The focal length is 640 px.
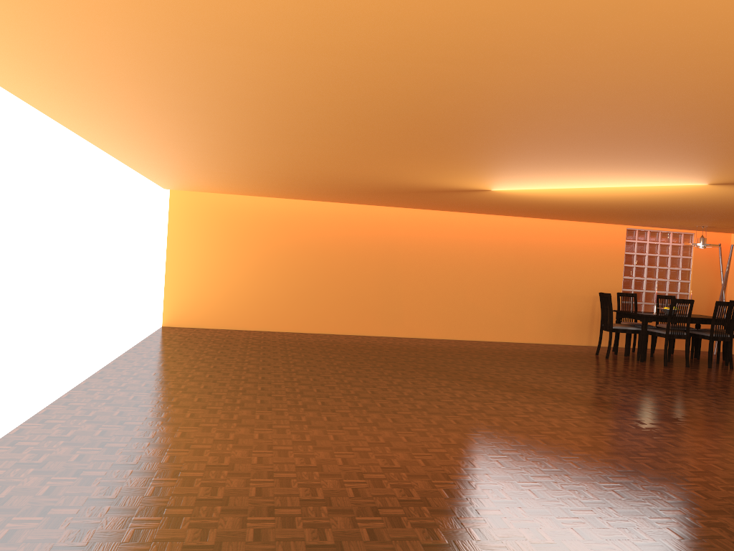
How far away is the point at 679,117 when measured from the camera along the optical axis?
8.94 ft

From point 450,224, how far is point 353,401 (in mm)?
4594

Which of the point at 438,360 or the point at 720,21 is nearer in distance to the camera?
the point at 720,21

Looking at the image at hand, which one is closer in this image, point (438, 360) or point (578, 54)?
point (578, 54)

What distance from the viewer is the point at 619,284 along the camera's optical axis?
910cm

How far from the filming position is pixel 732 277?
9.29 m

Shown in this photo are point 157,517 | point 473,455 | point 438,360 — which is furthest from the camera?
point 438,360

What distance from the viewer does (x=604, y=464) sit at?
11.3 ft

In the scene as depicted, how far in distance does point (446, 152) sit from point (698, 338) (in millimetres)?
6030

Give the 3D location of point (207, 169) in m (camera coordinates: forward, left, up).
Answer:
(5.55, 1.39, 0.92)

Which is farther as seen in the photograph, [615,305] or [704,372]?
[615,305]

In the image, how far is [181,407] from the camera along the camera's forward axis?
4.06 meters

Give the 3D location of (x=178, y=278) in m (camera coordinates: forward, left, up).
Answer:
(8.16, 2.42, -0.04)

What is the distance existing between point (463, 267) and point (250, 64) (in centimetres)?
664

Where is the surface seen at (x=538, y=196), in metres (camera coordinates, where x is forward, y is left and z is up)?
(5.93, -1.60, 0.74)

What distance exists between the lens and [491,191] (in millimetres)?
5779

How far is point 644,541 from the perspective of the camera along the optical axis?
2464 millimetres

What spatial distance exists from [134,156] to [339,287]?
3.94 m

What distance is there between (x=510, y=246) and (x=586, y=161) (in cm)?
493

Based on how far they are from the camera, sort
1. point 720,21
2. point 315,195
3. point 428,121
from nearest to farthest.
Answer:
point 720,21 < point 428,121 < point 315,195

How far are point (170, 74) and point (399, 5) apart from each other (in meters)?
1.22

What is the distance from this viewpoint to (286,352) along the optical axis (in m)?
6.64

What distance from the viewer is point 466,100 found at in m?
2.68
